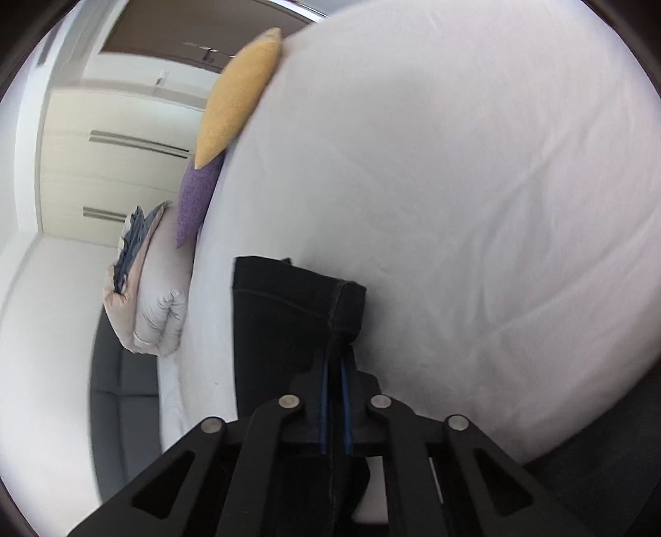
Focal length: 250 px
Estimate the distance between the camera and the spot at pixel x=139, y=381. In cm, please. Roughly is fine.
Approx. 128 centimetres.
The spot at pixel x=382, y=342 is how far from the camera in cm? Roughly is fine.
Approx. 14 centimetres.
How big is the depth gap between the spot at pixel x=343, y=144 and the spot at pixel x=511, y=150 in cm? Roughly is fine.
Approx. 11 centimetres.
